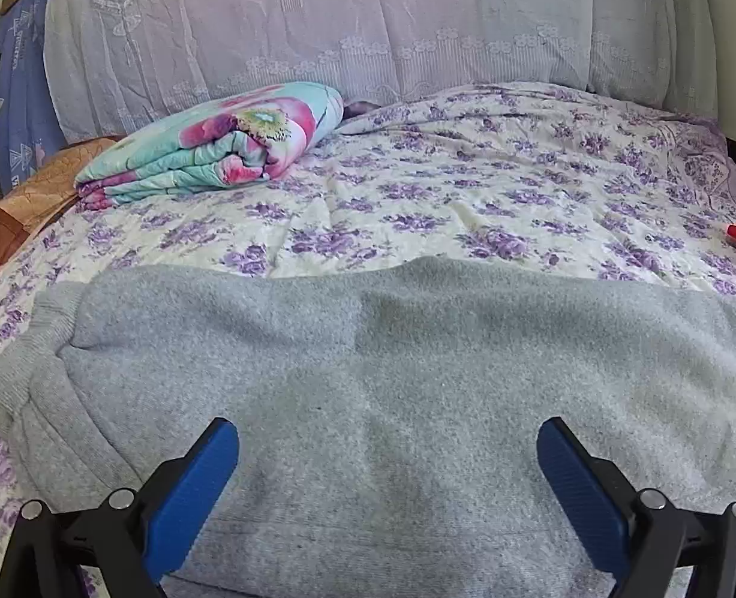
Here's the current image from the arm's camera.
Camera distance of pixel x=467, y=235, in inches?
I'd estimate 13.4 inches.
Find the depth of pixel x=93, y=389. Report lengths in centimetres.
I'd say 13.2 centimetres.
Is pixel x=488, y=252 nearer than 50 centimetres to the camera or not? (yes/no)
Yes.
